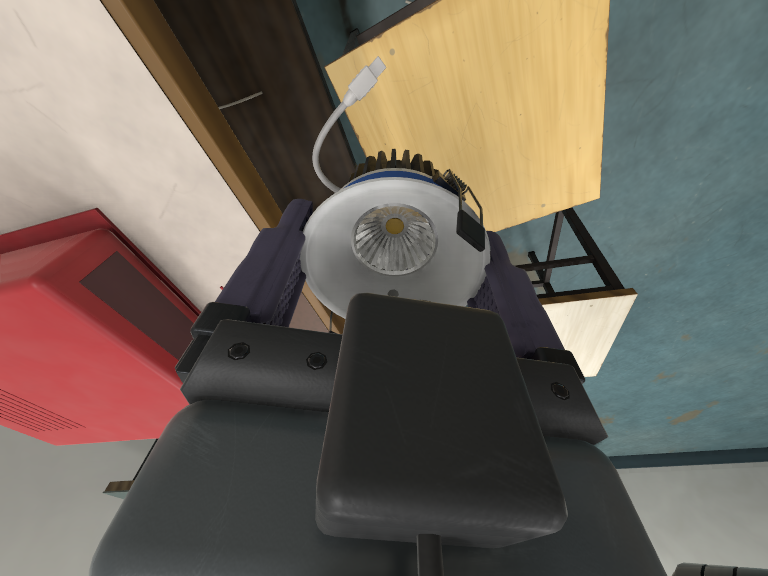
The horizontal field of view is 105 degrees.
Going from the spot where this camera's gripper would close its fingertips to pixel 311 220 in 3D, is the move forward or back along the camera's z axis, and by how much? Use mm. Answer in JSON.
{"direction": "back", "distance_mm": 37}

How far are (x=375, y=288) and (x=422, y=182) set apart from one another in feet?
0.242

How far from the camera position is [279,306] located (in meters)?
0.107

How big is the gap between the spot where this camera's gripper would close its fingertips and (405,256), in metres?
0.016

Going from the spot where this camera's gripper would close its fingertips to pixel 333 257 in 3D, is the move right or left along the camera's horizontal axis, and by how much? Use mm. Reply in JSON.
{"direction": "left", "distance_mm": 31}

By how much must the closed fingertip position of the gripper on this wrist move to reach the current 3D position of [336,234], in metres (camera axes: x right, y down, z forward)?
(-0.028, 0.001, -0.014)

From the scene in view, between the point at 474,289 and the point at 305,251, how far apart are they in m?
0.081

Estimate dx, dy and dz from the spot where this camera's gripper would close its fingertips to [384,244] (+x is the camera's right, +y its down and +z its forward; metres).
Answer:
(-0.005, 0.001, 0.013)

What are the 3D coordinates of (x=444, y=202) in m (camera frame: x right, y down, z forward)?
(0.023, -0.033, 0.112)

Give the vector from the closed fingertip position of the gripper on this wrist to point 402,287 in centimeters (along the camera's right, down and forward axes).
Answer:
(0.5, 2.6, 1.1)

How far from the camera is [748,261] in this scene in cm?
116.7

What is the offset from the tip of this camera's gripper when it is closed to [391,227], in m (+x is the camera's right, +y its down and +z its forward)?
(-0.001, -0.008, 0.008)

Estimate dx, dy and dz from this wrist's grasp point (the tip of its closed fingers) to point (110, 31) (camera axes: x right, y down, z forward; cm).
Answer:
(-16.6, -12.4, 1.6)

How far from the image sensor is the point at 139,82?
0.188m

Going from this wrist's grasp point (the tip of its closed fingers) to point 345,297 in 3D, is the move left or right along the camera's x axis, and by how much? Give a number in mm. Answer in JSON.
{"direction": "left", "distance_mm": 26}

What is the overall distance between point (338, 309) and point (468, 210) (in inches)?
3.23

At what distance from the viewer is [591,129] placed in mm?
374

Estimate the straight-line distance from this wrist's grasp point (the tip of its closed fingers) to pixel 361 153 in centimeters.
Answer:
88.8

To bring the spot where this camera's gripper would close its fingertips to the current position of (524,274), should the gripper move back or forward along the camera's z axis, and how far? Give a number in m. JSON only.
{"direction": "back", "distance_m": 0.030}

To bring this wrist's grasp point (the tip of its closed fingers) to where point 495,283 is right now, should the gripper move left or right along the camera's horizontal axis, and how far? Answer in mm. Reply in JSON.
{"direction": "right", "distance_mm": 41}
